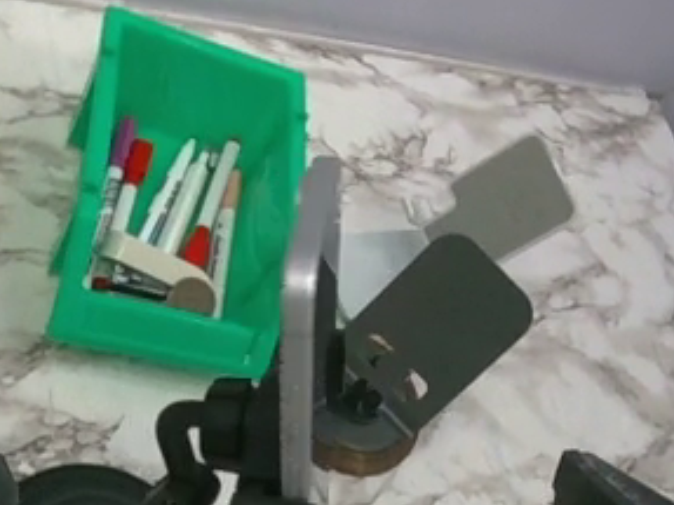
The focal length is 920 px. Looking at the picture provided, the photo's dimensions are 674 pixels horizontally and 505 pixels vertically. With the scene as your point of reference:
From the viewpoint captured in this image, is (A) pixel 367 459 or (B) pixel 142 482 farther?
(A) pixel 367 459

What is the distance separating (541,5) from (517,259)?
218 mm

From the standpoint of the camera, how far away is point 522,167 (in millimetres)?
568

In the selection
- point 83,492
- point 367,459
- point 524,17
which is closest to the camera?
point 83,492

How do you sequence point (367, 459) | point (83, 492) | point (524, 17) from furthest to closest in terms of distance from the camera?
point (524, 17)
point (367, 459)
point (83, 492)

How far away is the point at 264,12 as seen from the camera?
688 mm

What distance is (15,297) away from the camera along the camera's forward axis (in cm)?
48.2

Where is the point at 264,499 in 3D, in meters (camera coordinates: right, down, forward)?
(-0.019, 0.065, 0.236)

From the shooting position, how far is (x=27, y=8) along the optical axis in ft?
1.93

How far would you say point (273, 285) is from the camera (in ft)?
1.63

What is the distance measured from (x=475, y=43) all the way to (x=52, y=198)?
40.7 cm

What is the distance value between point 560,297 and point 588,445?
0.390 feet

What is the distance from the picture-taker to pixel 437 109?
0.74m

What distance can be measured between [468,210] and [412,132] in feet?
0.47

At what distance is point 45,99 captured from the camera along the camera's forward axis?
558 mm

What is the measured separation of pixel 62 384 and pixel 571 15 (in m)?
0.53

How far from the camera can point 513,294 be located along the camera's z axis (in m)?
0.47

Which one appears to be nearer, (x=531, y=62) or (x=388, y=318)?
(x=388, y=318)

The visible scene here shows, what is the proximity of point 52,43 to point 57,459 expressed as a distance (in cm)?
27.1

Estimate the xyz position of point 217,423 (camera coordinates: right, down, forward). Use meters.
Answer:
(-0.035, 0.050, 0.264)

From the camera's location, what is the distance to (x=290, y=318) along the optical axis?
0.21 m

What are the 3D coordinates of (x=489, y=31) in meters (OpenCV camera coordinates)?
(0.125, -0.179, 0.782)

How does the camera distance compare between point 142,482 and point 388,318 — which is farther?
point 388,318
